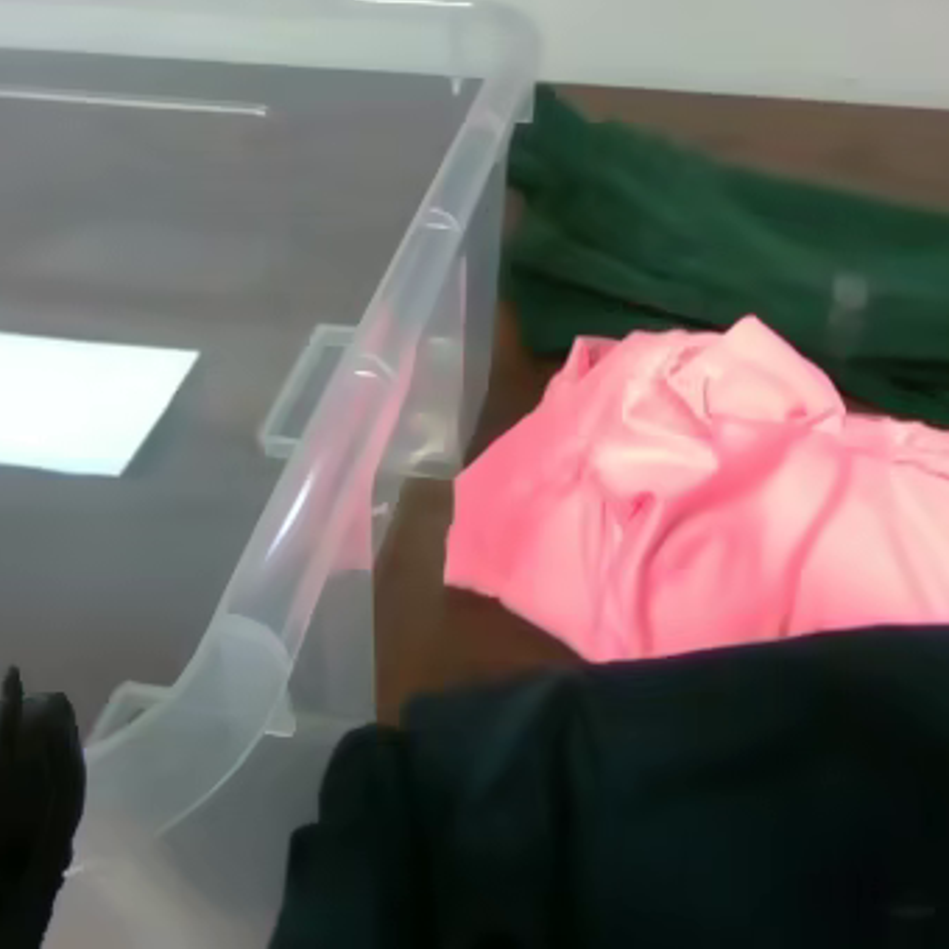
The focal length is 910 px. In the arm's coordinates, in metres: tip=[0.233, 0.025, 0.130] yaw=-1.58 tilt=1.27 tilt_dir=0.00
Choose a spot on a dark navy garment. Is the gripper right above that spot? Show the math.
Dark navy garment: pixel (813, 785)
Going straight down, the gripper lands: below the picture
Offset right in the picture ~ 0.057 m
Offset up in the picture ~ 0.046 m
Picture right, in the arm's axes = (cos(yaw), sin(yaw)) = (cos(-1.58), sin(-1.58)) = (-0.009, -1.000)
Picture up, in the arm's axes = (-sin(yaw), cos(yaw)) = (1.000, -0.009)
Move = offset right * picture right + offset up * picture up = 0.057 * (-0.009, -1.000) + 0.046 * (1.000, -0.009) = (0.045, -0.057) m
New position = tip + move = (0.233, 0.025) + (0.045, -0.057) = (0.278, -0.032) m
Distance to move = sqrt(0.045**2 + (-0.057)**2) = 0.073 m
Lined up (within 0.02 m)? 0.073 >= 0.02, so no
